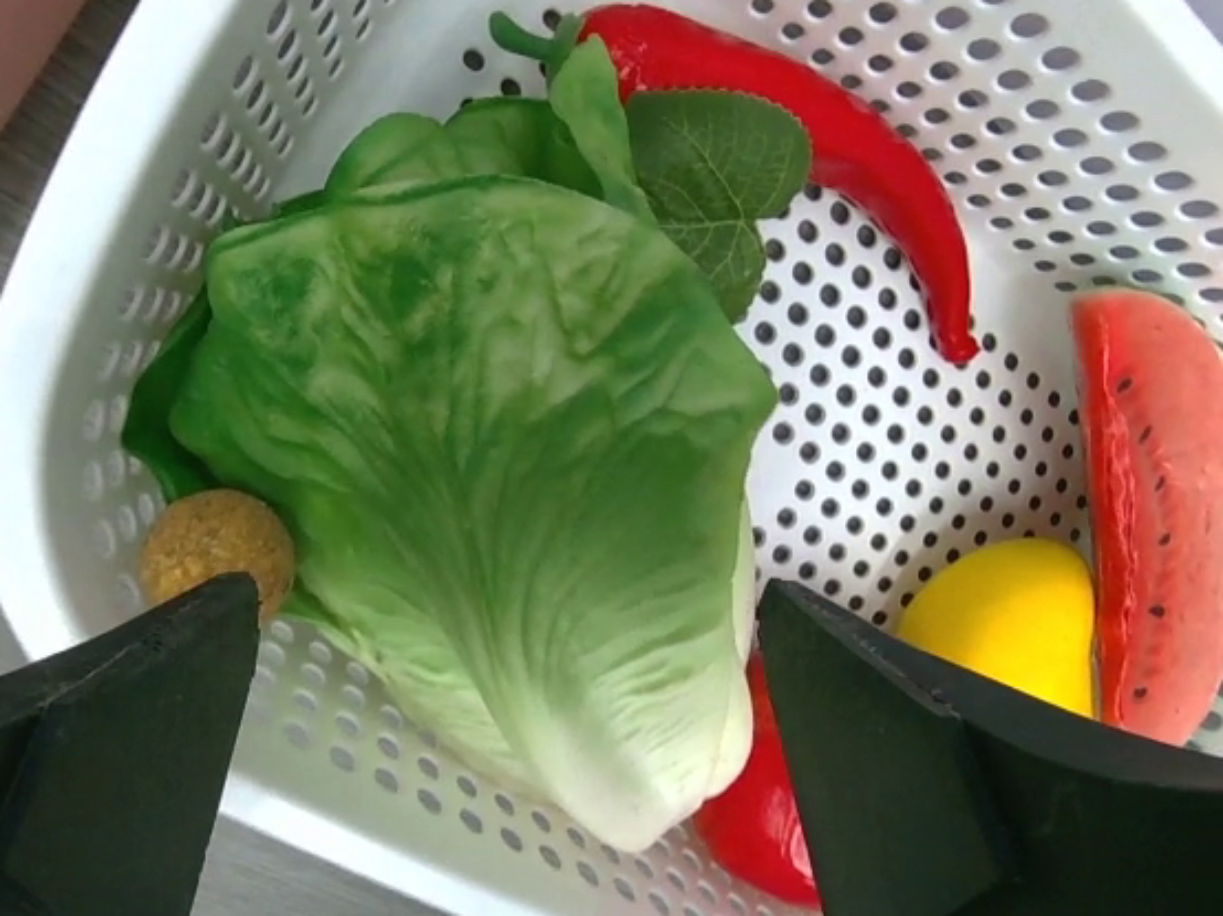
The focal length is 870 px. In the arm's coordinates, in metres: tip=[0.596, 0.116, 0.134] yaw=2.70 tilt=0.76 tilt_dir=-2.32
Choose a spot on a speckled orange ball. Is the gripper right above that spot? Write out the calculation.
Speckled orange ball: pixel (210, 535)
Where the gripper would land: (482, 572)
Gap right in the picture ≈ -0.049 m
Gap up in the picture ≈ 0.009 m
Picture right, in the arm's axes = (cos(yaw), sin(yaw)) = (cos(2.70), sin(2.70)) = (-0.904, 0.427)
Picture up, in the arm's axes = (-sin(yaw), cos(yaw)) = (-0.427, -0.904)
Move = gap right × picture right + gap up × picture up = -0.049 × (-0.904, 0.427) + 0.009 × (-0.427, -0.904) = (0.040, -0.029) m
New position = tip + move = (0.596, 0.116) + (0.040, -0.029) = (0.636, 0.087) m
Length of the move = √(0.040² + (-0.029)²) = 0.049 m
Lined up (within 0.02 m)? 0.049 ≥ 0.02, so no
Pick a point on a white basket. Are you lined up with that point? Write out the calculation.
White basket: pixel (1038, 78)
Where the gripper would land: (482, 572)
Gap right in the picture ≈ 0.148 m
Gap up in the picture ≈ 0.110 m
Picture right, in the arm's axes = (cos(yaw), sin(yaw)) = (cos(2.70), sin(2.70)) = (-0.904, 0.427)
Picture up, in the arm's axes = (-sin(yaw), cos(yaw)) = (-0.427, -0.904)
Move = gap right × picture right + gap up × picture up = 0.148 × (-0.904, 0.427) + 0.110 × (-0.427, -0.904) = (-0.181, -0.036) m
New position = tip + move = (0.596, 0.116) + (-0.181, -0.036) = (0.415, 0.080) m
Length of the move = √((-0.181)² + (-0.036)²) = 0.185 m
Lined up (within 0.02 m)? 0.185 ≥ 0.02, so no
